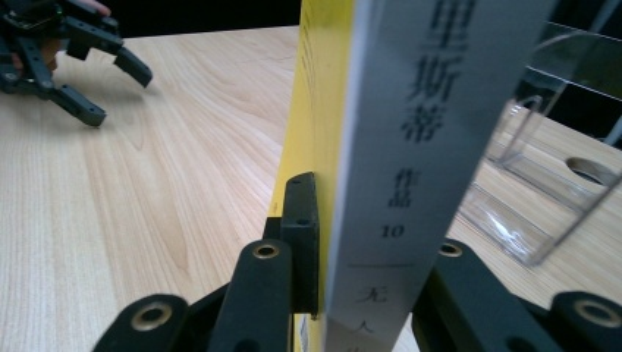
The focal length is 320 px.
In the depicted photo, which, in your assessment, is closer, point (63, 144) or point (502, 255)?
point (502, 255)

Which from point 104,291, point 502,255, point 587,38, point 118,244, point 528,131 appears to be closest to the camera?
point 104,291

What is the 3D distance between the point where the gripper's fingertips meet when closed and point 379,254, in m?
0.056

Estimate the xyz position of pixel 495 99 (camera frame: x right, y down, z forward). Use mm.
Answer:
(23, -9, 39)

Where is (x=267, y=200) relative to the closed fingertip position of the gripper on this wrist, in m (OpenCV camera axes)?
(-0.043, 0.013, 0.140)

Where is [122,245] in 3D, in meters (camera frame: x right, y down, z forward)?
(-0.122, 0.045, 0.205)

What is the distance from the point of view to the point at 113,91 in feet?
1.193

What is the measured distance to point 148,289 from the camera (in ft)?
0.605

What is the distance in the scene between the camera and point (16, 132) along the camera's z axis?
0.288 m

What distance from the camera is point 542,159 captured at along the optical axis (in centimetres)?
34.1

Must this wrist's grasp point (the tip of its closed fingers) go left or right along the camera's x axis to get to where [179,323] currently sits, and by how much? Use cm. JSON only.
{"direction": "left", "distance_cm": 3.1}

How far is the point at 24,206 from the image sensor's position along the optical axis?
22.3 centimetres

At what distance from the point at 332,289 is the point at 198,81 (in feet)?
1.307

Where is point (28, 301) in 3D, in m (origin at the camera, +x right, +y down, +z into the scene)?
(-0.153, 0.068, 0.172)

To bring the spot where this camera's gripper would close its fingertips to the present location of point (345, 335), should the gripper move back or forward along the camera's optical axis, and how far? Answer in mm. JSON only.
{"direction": "back", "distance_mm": 39}

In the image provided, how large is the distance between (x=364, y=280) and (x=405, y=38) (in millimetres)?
44

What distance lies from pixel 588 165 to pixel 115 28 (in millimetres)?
524

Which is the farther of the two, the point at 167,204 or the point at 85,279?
the point at 167,204

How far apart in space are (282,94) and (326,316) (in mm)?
354

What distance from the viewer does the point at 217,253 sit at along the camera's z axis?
0.209 meters

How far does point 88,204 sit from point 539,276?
324 mm

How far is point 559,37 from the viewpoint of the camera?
0.280m

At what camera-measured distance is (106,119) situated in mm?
318

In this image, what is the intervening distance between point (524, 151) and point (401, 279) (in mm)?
362

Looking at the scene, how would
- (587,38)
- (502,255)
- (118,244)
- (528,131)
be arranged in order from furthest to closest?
(528,131), (587,38), (502,255), (118,244)

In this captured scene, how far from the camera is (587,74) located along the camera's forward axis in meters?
0.272
